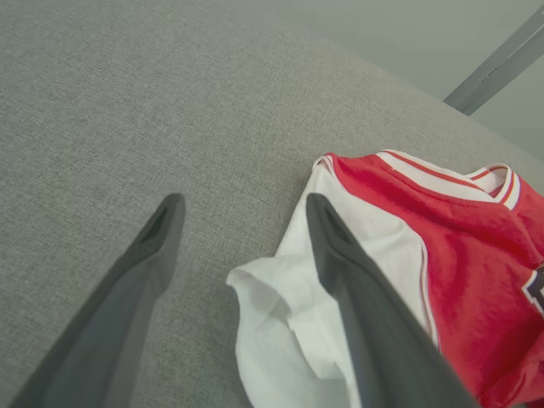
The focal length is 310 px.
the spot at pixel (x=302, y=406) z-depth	15.6 cm.
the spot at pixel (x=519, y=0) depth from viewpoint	55.4 cm.
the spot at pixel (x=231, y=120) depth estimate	22.3 cm.
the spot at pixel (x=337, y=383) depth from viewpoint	16.6 cm.
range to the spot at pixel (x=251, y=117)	23.2 cm.
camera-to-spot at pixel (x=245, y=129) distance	22.3 cm.
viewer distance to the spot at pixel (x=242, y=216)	18.7 cm.
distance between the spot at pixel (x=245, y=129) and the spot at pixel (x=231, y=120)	1.3 cm.
